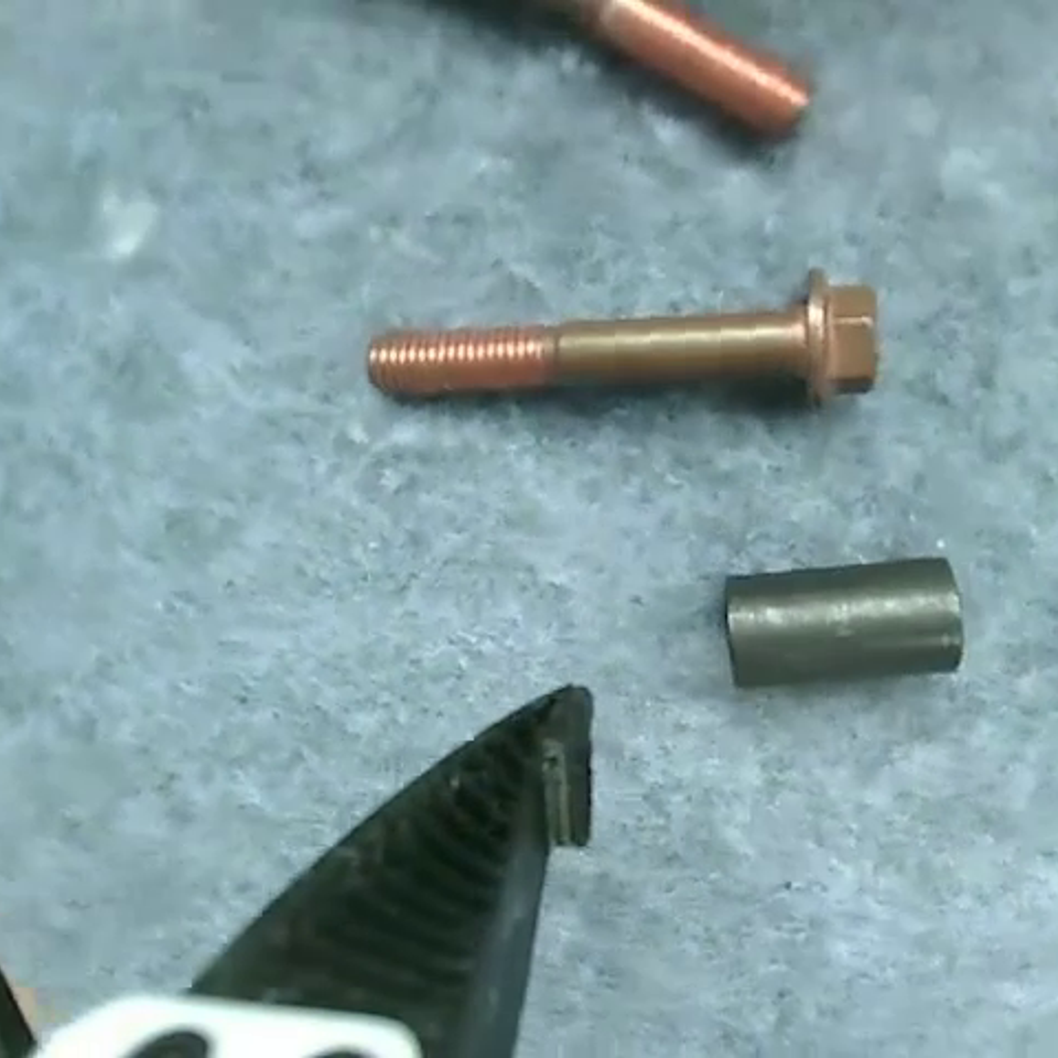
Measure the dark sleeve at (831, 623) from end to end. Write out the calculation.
Physical size: about 3.4 cm
Edges: (725, 633), (962, 611)
Apparent size = sqrt((962 - 725)^2 + (633 - 611)^2) = 238 px
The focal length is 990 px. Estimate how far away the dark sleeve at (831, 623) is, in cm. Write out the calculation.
Depth = focal length * physical size / apparent size = 990 * 3.4 / 238 = 14.1 cm
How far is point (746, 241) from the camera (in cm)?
14.6
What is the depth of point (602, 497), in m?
0.16
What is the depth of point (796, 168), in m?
0.14
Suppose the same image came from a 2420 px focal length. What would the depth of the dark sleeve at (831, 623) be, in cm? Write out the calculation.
Depth = focal length * physical size / apparent size = 2420 * 3.4 / 238 = 34.6 cm
